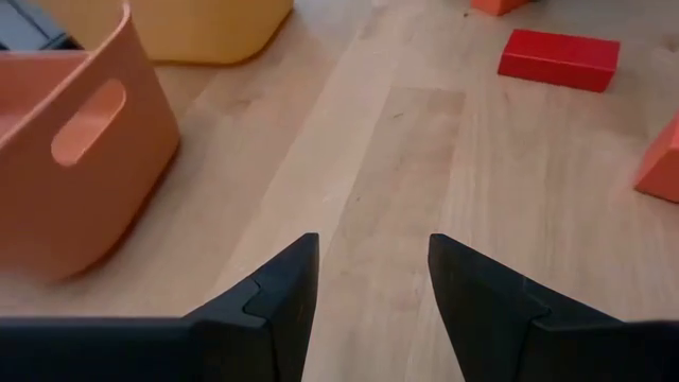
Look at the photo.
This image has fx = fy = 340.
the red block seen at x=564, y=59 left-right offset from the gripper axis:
right by 119 mm
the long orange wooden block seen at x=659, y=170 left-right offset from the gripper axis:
right by 126 mm
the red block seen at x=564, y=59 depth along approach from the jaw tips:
116 mm
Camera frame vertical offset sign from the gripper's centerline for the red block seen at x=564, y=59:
up
